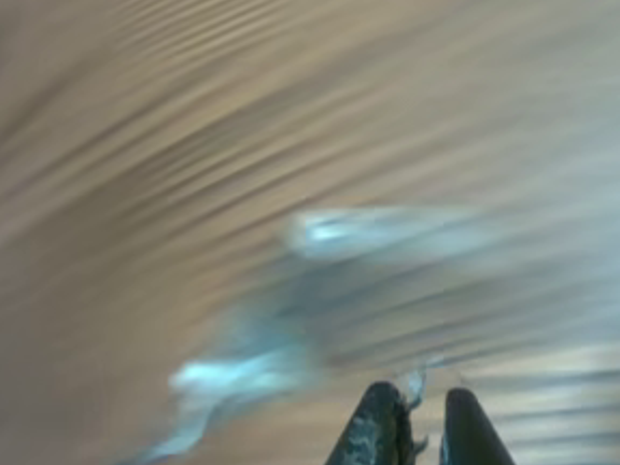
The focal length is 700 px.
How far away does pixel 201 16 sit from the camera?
0.832ft

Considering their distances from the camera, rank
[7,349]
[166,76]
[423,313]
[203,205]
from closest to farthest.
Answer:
1. [423,313]
2. [203,205]
3. [166,76]
4. [7,349]

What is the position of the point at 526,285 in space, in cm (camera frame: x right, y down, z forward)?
(5.4, 1.3, 16.9)

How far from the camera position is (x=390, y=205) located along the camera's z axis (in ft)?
0.641

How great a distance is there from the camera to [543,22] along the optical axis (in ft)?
0.575

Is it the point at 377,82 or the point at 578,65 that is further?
the point at 377,82

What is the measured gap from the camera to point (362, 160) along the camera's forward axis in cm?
20.3

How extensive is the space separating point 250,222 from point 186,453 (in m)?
0.071

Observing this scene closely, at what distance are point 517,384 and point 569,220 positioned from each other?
0.042 m

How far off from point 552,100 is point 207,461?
0.144 metres

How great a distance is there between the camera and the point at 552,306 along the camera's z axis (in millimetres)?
164

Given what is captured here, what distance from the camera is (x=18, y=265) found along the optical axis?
28.9 centimetres

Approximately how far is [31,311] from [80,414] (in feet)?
0.156

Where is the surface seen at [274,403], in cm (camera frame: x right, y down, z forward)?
(-0.9, 4.8, 20.9)

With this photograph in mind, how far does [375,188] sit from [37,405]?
149mm

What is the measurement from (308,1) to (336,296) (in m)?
0.096

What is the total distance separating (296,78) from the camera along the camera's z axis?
0.223 m

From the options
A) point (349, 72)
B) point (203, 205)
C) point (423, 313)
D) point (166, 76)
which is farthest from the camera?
point (166, 76)

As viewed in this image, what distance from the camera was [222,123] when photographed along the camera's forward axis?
239 mm

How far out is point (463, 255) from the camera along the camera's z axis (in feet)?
0.591

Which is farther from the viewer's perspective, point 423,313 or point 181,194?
point 181,194

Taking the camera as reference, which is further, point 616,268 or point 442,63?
point 442,63

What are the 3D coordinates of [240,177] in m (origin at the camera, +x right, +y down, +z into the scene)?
(-0.021, -0.018, 0.231)
